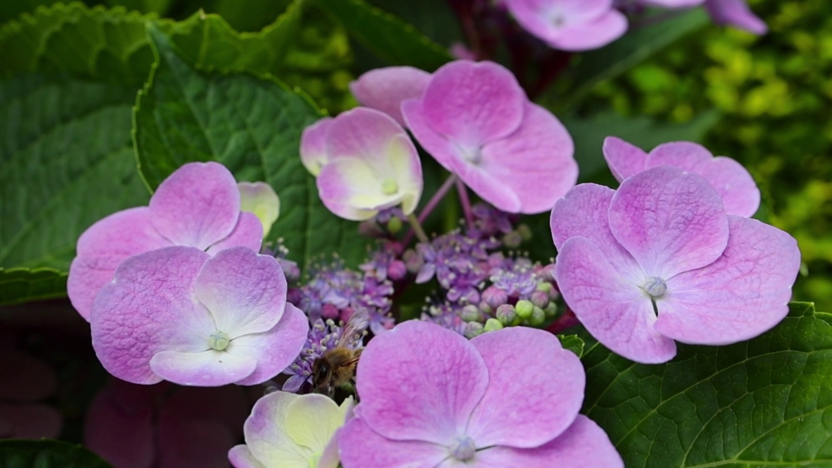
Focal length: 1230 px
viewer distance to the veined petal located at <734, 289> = 20.5 centimeters
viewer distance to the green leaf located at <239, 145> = 26.1 centimeters
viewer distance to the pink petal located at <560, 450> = 19.1 centimeters
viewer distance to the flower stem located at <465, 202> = 25.1 centimeters
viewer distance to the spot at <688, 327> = 19.9 centimeters
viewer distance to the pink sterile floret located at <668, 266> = 21.1 centimeters
